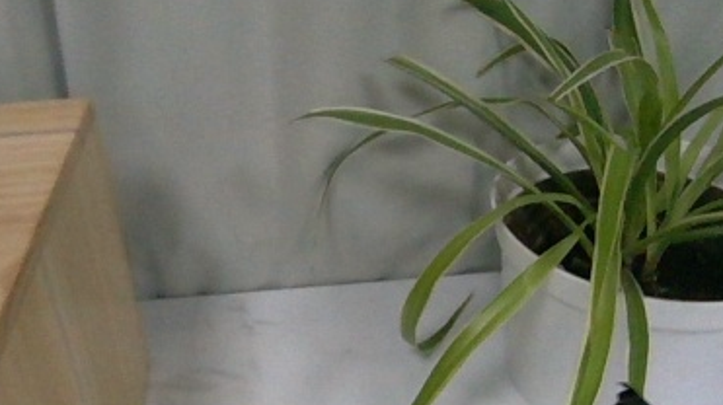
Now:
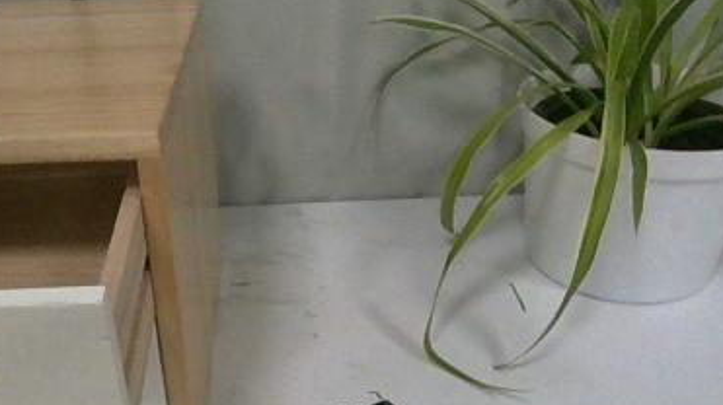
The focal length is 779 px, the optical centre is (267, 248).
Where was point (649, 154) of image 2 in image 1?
[649, 304]
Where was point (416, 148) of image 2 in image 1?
[377, 234]
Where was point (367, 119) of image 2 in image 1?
[317, 205]
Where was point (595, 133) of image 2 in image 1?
[583, 270]
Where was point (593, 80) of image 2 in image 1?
[582, 163]
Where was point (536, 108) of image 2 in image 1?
[514, 219]
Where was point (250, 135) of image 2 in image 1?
[180, 227]
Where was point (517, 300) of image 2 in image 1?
out of view
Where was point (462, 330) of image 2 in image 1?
out of view
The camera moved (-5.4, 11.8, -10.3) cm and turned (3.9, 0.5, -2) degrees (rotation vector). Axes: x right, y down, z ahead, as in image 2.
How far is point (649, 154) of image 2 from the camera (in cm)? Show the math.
Same point in image 1: (649, 304)
Lens distortion: small
Corrected for the turn = (649, 304) rotated by (-3.9, -0.5, 2) degrees = (640, 371)
Parallax in y = 371 - 154 = 217 px
Pixels from centre = 371 - 248 = 123 px
Depth = (focal length × move down - pixels from centre × move ahead) / parallax = (779 × 11.8 - 123 × (-10.3)) / 217 = (9192.2 - (-1266.9)) / 217 = 10459.1 / 217 = 48.2 cm
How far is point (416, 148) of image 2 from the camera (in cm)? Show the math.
Same point in image 1: (377, 234)
Lens distortion: small
Corrected for the turn = (377, 234) rotated by (-3.9, -0.5, 2) degrees = (370, 291)
Parallax in y = 291 - 148 = 143 px
Pixels from centre = 291 - 248 = 43 px
Depth = (focal length × move down - pixels from centre × move ahead) / parallax = (779 × 11.8 - 43 × (-10.3)) / 143 = (9192.2 - (-442.9)) / 143 = 9635.1 / 143 = 67.4 cm
